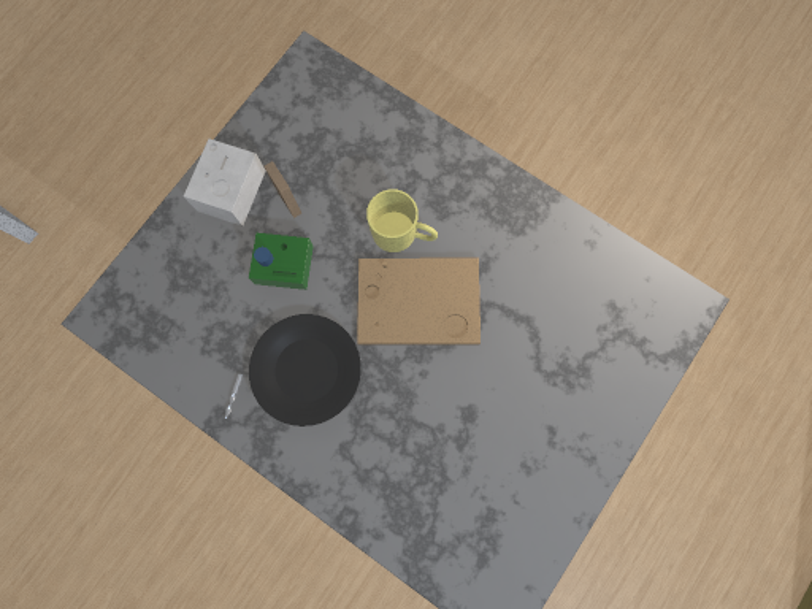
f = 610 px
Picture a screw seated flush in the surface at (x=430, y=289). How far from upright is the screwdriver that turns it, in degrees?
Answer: 0
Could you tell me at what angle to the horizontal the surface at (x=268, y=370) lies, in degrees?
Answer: 22
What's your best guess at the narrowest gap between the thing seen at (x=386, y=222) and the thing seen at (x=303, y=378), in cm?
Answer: 15.5
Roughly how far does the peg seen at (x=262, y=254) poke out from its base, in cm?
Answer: 2.6
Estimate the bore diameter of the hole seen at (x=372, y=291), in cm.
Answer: 2.6
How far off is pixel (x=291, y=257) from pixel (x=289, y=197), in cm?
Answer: 10.2
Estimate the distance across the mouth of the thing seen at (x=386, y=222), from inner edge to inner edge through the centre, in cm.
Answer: 7.8
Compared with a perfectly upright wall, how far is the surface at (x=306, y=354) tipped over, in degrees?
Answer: 90
